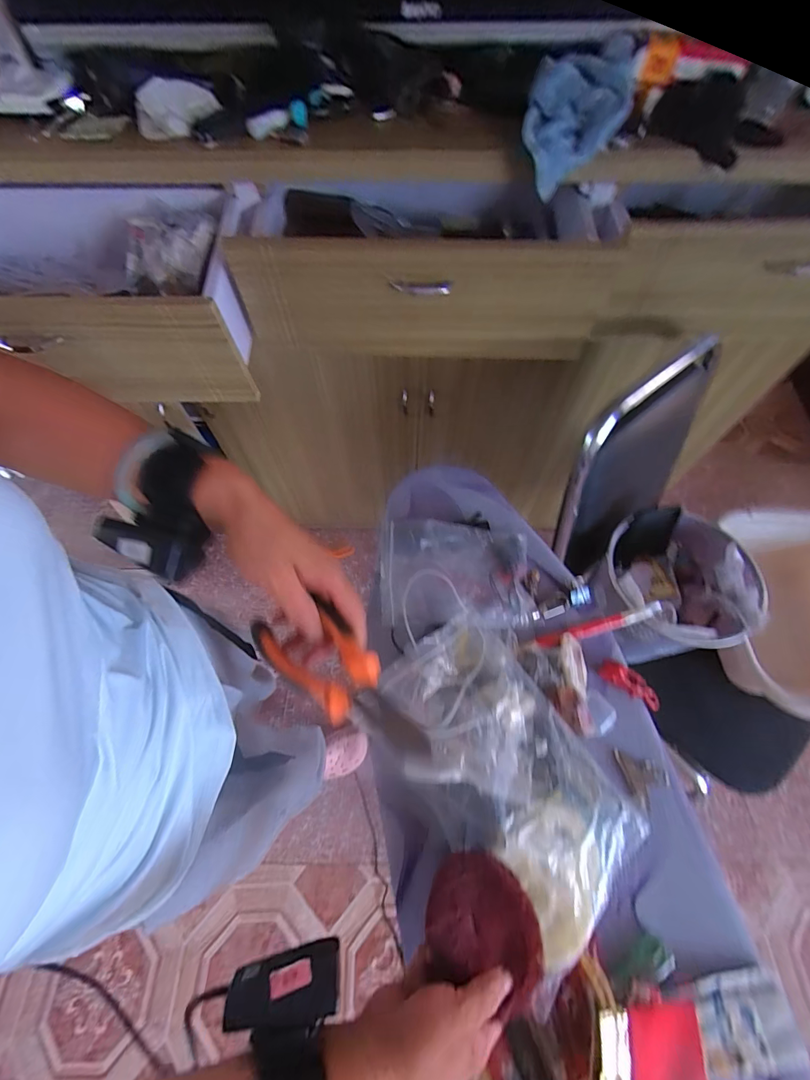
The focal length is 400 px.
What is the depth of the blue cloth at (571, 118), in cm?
49.9
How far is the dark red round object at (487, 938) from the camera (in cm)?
30.3
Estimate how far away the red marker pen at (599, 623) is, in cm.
46.8
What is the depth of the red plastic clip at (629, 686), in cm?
43.9
